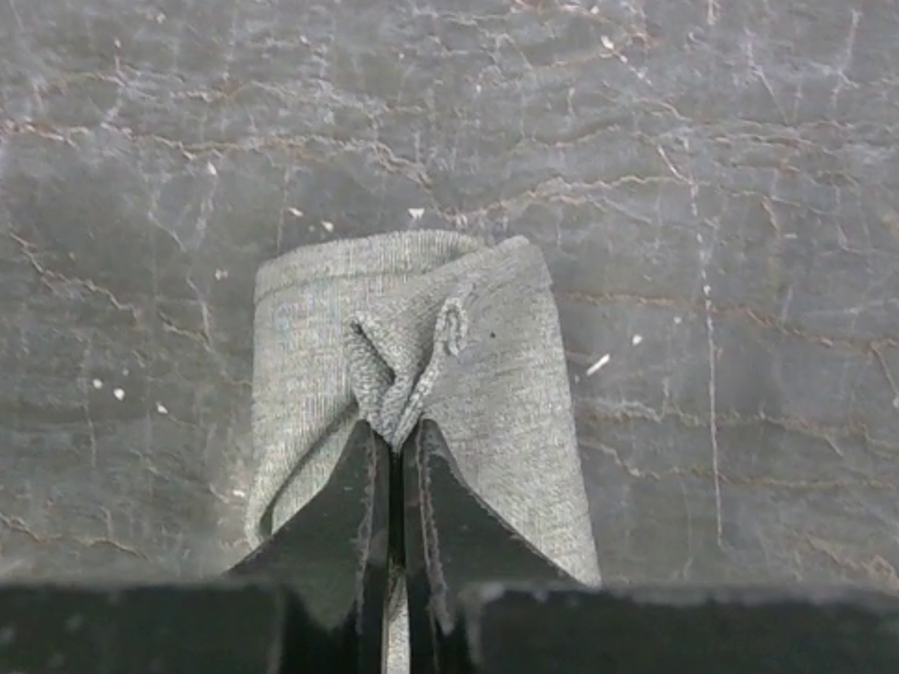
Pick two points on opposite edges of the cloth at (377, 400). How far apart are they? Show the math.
Physical span ~ 8.4 cm
Edge pixels: (253, 395), (571, 409)
Span in the image = sqrt((571 - 253)**2 + (409 - 395)**2) = 318 px
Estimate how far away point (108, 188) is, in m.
0.24
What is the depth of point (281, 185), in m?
0.24
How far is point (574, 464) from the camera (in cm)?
20.4
